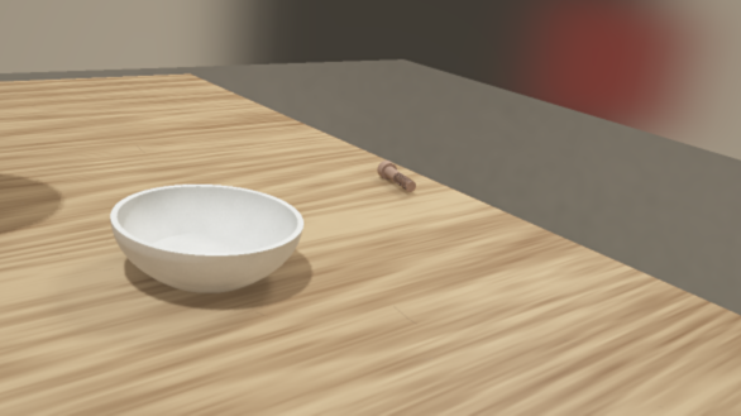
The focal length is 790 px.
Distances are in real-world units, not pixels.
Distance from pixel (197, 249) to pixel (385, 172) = 189 mm
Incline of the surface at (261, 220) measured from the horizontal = 59°
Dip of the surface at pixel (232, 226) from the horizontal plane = 47°
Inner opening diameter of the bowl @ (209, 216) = 85 mm
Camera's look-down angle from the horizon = 20°
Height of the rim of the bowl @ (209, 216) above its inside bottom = 22 mm
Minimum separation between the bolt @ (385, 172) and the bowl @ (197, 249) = 134 mm
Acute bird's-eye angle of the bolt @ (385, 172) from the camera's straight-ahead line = 29°
